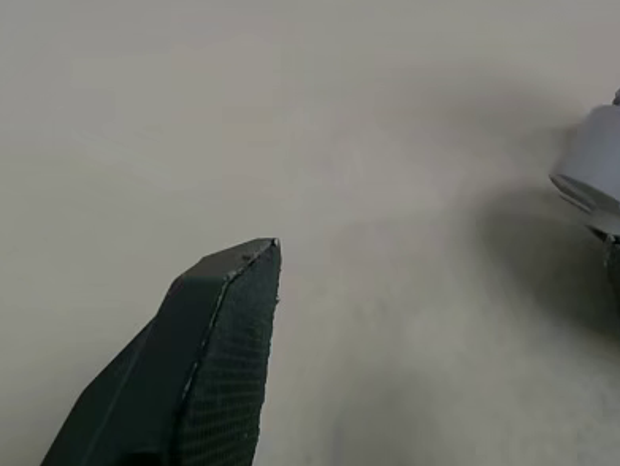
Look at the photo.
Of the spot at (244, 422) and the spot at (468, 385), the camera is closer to the spot at (244, 422).
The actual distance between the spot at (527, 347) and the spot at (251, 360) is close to 11.9 centimetres.
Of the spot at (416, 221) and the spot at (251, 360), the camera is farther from the spot at (416, 221).
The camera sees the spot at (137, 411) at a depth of 6.4 centimetres.
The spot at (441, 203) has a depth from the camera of 22.2 centimetres.
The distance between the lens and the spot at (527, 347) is 17.9 centimetres.
